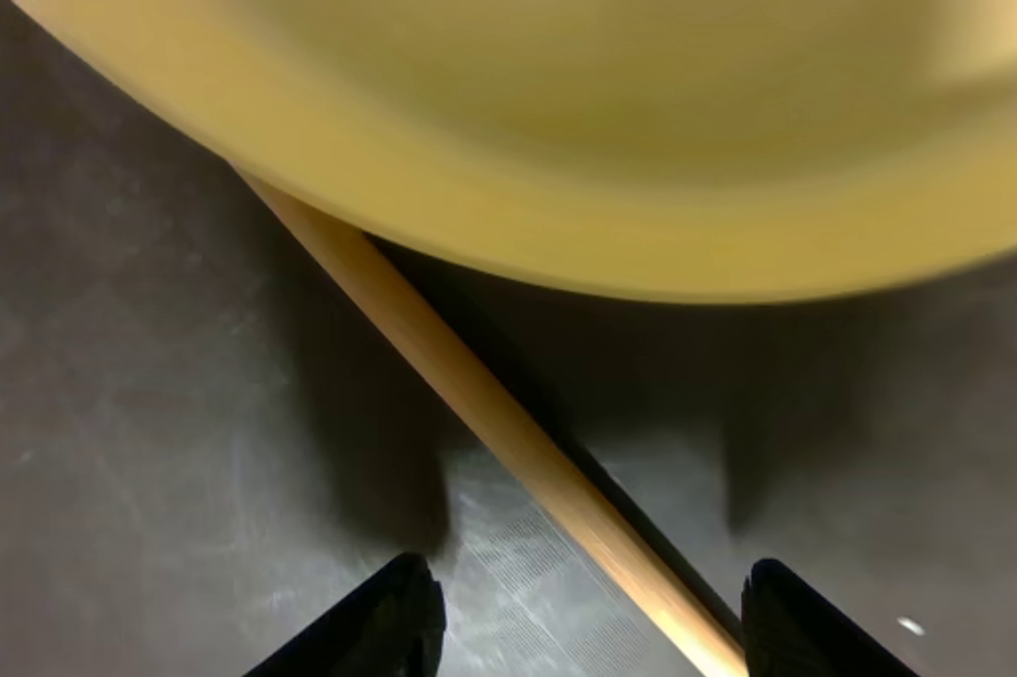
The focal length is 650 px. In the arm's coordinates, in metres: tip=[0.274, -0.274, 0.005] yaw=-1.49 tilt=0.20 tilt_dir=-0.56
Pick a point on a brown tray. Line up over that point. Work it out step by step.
Brown tray: pixel (146, 400)
Where the gripper would land: (577, 549)
Error right in the image ≈ -0.062 m
Error up in the image ≈ 0.027 m
Image right, in the arm's axes = (cos(yaw), sin(yaw)) = (cos(-1.49), sin(-1.49)) = (0.081, -0.997)
Image up, in the arm's axes = (-sin(yaw), cos(yaw)) = (0.997, 0.081)
Move = error right × image right + error up × image up = -0.062 × (0.081, -0.997) + 0.027 × (0.997, 0.081) = (0.022, 0.064) m
Goal = tip + move = (0.274, -0.274) + (0.022, 0.064) = (0.296, -0.210) m
Distance to move = √(0.022² + 0.064²) = 0.068 m
Lined up before the move (within 0.02 m)? 0.068 ≥ 0.02, so no
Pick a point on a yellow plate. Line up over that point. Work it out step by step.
Yellow plate: pixel (706, 122)
Where the gripper would land: (577, 549)
Error right in the image ≈ 0.017 m
Error up in the image ≈ 0.065 m
Image right, in the arm's axes = (cos(yaw), sin(yaw)) = (cos(-1.49), sin(-1.49)) = (0.081, -0.997)
Image up, in the arm's axes = (-sin(yaw), cos(yaw)) = (0.997, 0.081)
Move = error right × image right + error up × image up = 0.017 × (0.081, -0.997) + 0.065 × (0.997, 0.081) = (0.066, -0.012) m
Goal = tip + move = (0.274, -0.274) + (0.066, -0.012) = (0.340, -0.286) m
Distance to move = √(0.066² + (-0.012)²) = 0.067 m
Lined up before the move (within 0.02 m)? 0.067 ≥ 0.02, so no
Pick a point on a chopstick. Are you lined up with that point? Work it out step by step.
Chopstick: pixel (526, 458)
Where the gripper would land: (577, 549)
Error right in the image ≈ -0.008 m
Error up in the image ≈ 0.017 m
Image right, in the arm's axes = (cos(yaw), sin(yaw)) = (cos(-1.49), sin(-1.49)) = (0.081, -0.997)
Image up, in the arm's axes = (-sin(yaw), cos(yaw)) = (0.997, 0.081)
Move = error right × image right + error up × image up = -0.008 × (0.081, -0.997) + 0.017 × (0.997, 0.081) = (0.016, 0.009) m
Goal = tip + move = (0.274, -0.274) + (0.016, 0.009) = (0.290, -0.265) m
Distance to move = √(0.016² + 0.009²) = 0.018 m
Lined up (within 0.02 m)? 0.018 < 0.02, so yes
